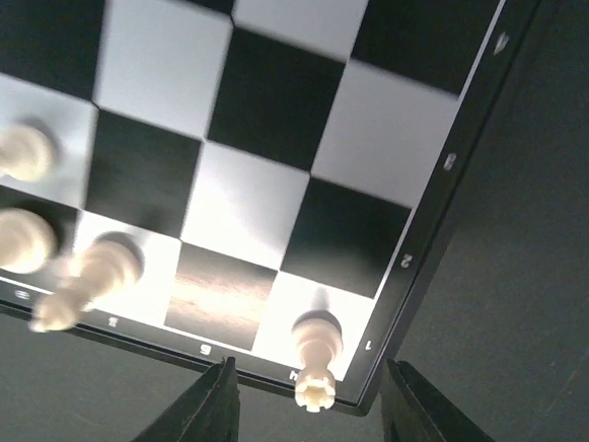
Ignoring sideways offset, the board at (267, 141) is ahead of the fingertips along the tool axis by 4.1cm.
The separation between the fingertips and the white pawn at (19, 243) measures 9.1cm.
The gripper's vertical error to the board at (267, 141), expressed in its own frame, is 4.9cm up.
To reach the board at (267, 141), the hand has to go left.
